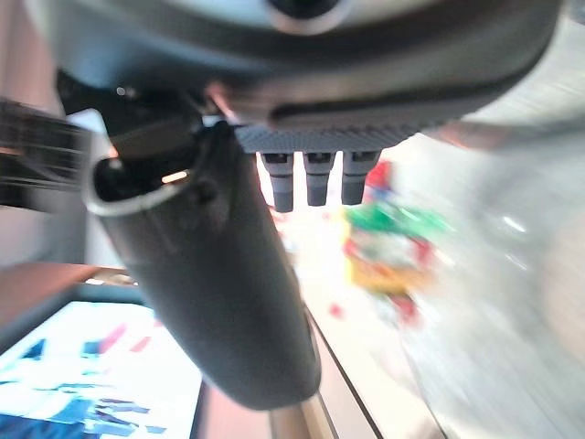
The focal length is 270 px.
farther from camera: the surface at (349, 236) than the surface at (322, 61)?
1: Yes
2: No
1

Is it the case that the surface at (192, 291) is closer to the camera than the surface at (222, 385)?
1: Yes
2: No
1

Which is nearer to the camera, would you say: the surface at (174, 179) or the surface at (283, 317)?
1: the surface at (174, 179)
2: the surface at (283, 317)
1

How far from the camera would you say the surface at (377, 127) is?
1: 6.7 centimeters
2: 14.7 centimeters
1

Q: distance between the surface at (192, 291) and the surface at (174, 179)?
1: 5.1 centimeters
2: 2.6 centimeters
2

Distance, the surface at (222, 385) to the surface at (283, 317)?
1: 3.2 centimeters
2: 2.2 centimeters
1

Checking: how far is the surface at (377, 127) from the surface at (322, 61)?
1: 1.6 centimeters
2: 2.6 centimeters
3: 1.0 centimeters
2

